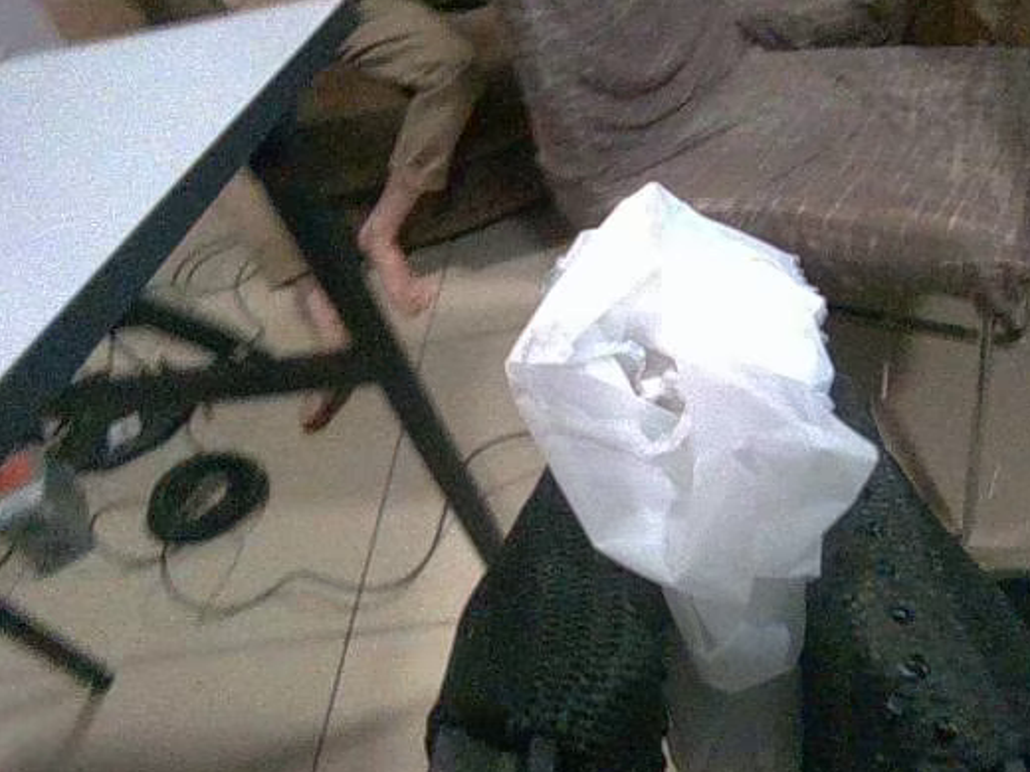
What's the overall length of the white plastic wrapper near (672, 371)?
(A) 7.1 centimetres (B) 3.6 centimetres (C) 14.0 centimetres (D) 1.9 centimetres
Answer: B
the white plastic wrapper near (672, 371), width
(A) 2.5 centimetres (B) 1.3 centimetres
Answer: A
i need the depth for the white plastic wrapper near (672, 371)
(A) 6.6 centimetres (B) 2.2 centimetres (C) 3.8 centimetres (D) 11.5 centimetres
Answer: A
